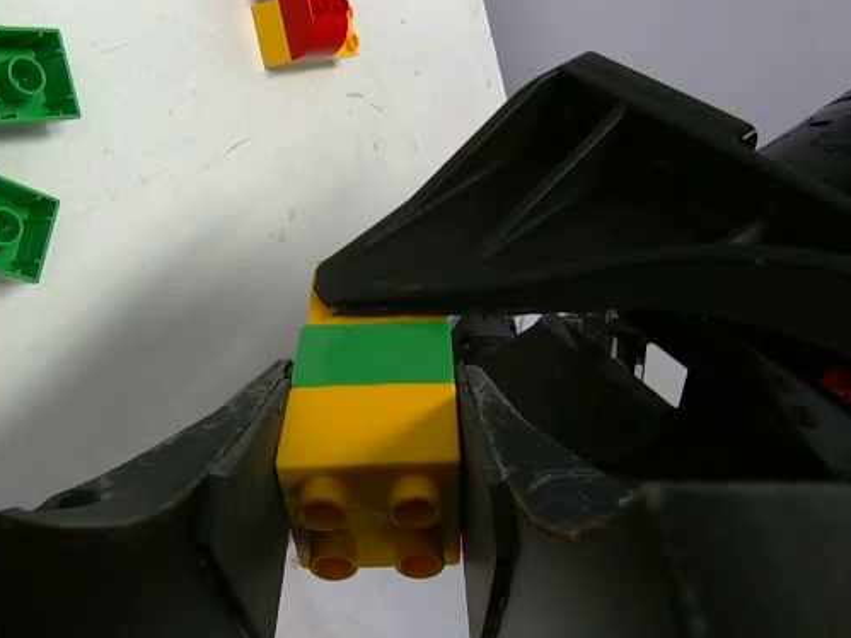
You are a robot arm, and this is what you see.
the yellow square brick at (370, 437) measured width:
0.030 m
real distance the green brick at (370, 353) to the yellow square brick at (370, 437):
0.021 m
